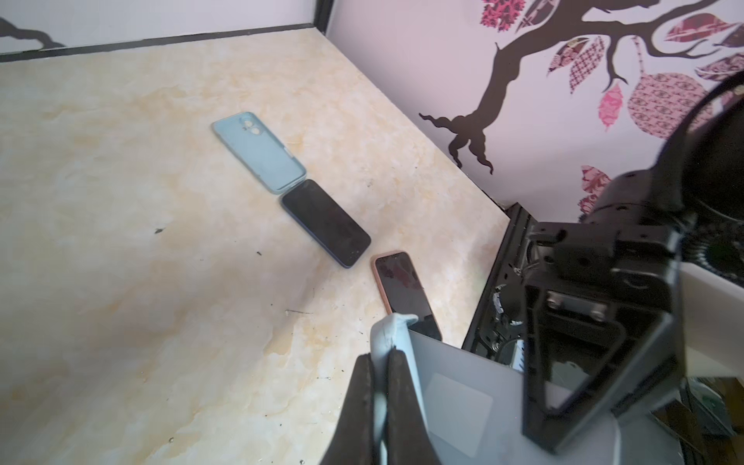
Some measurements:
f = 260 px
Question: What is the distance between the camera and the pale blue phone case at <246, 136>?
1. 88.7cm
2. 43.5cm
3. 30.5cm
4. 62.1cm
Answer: 2

